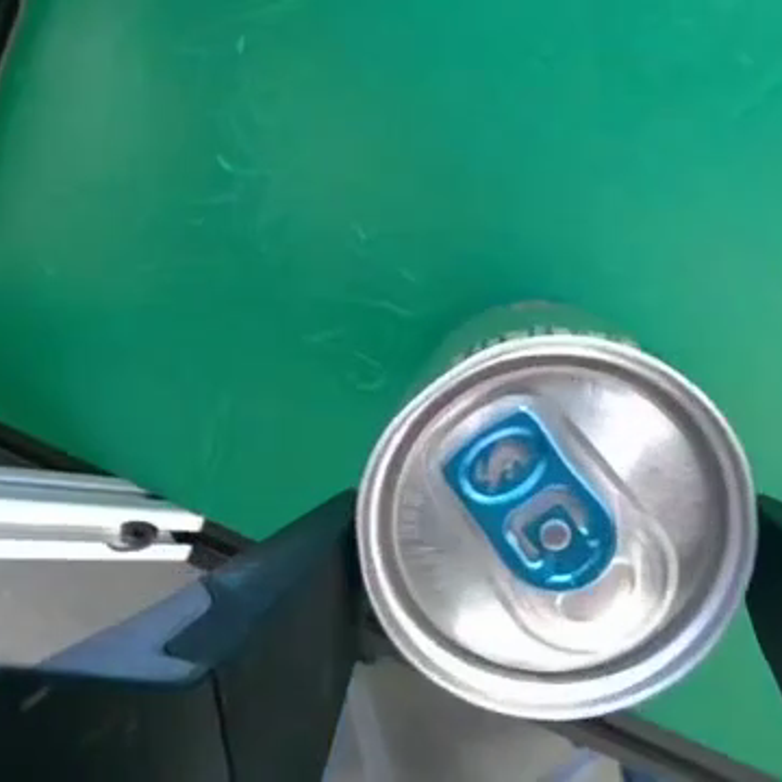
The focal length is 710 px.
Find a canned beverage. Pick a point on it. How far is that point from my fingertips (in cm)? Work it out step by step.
Where the fingertips would meet: pixel (556, 520), depth ≈ 11.0 cm
Canned beverage: pixel (559, 492), depth ≈ 8.9 cm
Forward = object depth - fingertip depth = 8.9 - 11.0 = -2.1 cm
Right of the fingertips ≈ -0.1 cm
Down from the fingertips ≈ -0.7 cm
Total distance = sqrt(forward^2 + right^2 + down^2) = sqrt((-2.1)^2 + (-0.1)^2 + (-0.7)^2) = 2.2 cm
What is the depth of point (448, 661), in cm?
9.0
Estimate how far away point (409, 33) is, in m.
0.207
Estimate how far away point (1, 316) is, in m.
0.229
